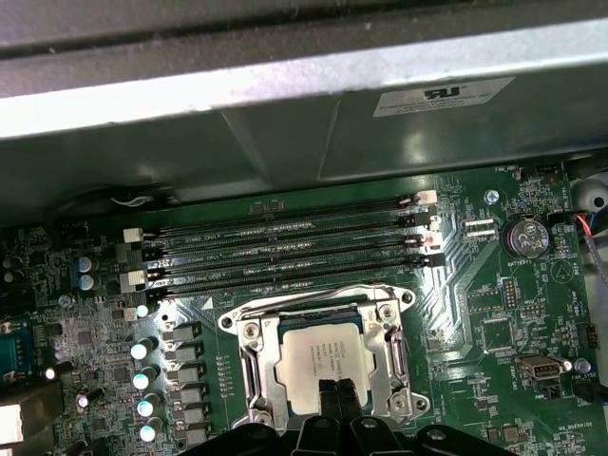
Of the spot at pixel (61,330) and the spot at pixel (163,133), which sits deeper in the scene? the spot at pixel (61,330)
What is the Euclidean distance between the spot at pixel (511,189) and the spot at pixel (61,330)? approximately 24.7 cm
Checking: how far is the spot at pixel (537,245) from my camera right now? approximately 19.2 cm
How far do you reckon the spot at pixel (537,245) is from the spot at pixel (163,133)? approximately 18.5 cm
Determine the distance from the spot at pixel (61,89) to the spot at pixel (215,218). approximately 14.6 cm
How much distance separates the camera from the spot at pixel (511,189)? approximately 19.8 cm
